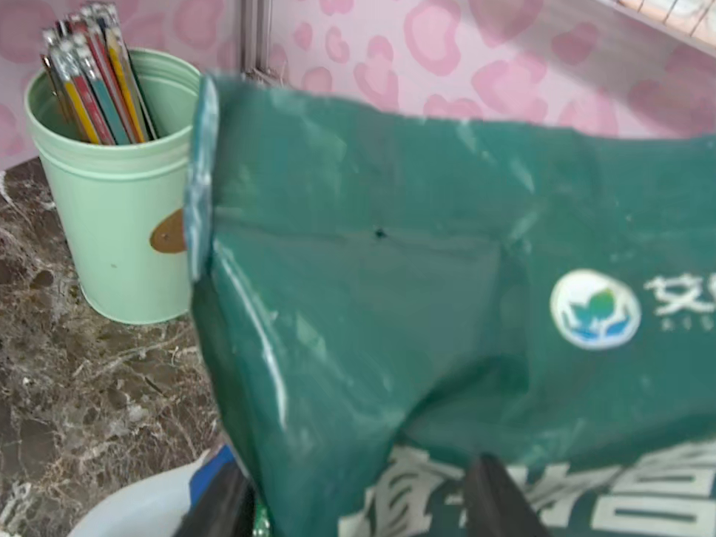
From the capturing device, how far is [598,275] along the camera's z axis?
0.107 m

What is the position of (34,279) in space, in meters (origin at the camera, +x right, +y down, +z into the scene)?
(-0.252, 0.006, 0.387)

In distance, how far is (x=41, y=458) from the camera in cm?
31.7

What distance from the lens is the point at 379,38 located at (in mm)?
516

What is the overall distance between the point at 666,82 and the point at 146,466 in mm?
458

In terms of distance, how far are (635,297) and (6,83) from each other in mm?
536

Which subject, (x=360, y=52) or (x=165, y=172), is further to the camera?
(x=360, y=52)

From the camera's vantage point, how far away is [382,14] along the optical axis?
1.641 feet

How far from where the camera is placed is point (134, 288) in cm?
35.3

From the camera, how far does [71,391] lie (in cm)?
34.3

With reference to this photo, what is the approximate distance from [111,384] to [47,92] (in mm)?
184

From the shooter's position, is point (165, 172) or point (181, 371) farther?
point (181, 371)

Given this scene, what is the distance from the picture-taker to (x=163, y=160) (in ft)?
0.922

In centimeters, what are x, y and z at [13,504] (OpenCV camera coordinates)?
(-19.9, 12.5, 30.1)

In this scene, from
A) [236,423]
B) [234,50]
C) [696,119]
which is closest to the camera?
[236,423]

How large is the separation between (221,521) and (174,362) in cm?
31.0

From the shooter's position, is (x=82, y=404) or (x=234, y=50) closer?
(x=82, y=404)

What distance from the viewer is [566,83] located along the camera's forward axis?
0.432 metres

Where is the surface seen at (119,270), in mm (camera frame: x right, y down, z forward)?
(-162, 0, 339)

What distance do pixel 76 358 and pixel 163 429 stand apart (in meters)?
0.082

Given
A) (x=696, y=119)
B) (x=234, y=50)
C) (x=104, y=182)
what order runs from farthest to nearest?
(x=234, y=50), (x=696, y=119), (x=104, y=182)

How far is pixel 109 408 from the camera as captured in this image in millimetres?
341

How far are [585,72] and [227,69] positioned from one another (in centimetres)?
43.2
